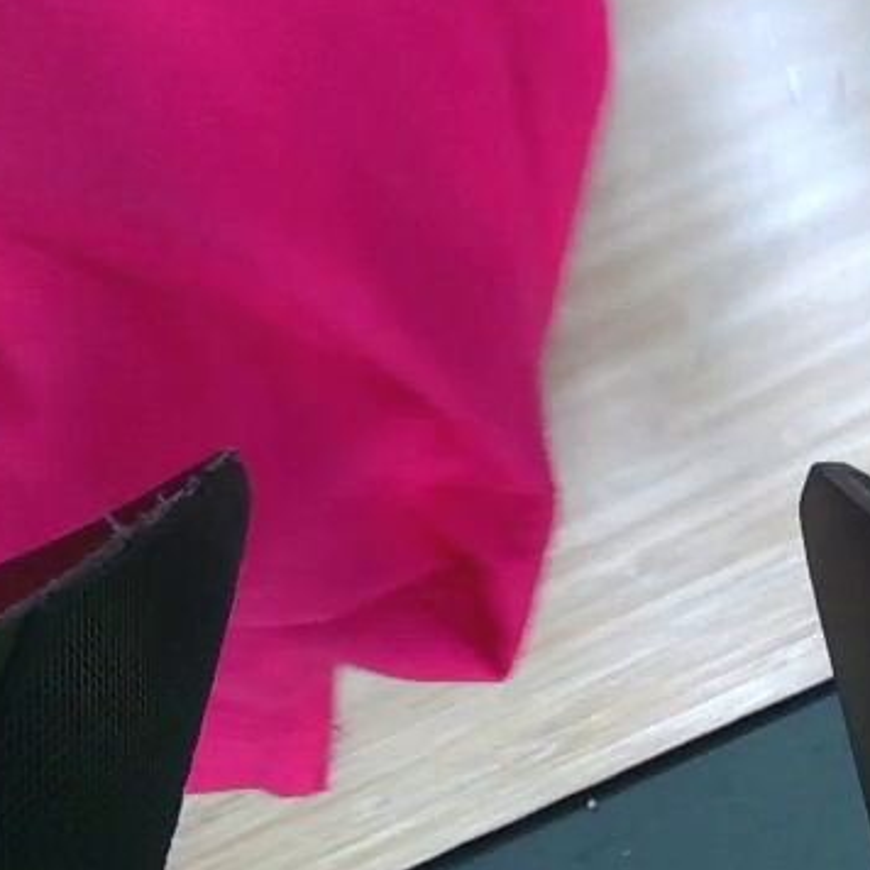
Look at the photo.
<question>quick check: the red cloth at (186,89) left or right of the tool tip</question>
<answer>Left.</answer>
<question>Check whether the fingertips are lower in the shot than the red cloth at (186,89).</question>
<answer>Yes.</answer>
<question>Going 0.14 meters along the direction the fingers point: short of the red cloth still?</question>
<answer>No.</answer>
